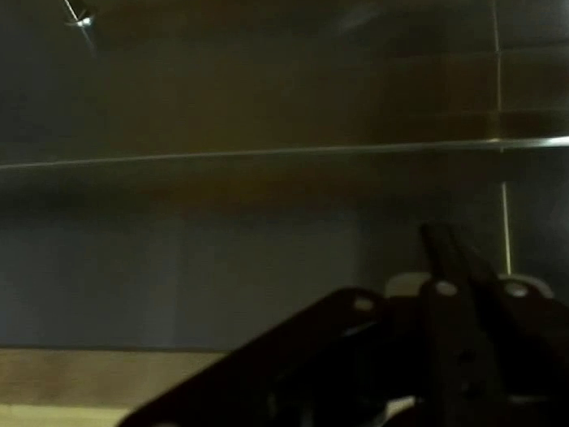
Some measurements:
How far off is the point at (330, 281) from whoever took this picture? Around 202 mm
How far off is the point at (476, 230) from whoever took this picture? Around 202 mm
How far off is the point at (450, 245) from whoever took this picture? Around 148 mm
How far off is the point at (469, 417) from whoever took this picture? Around 80 mm
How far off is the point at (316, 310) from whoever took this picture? Around 119 mm
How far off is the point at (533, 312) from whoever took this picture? Around 115 mm
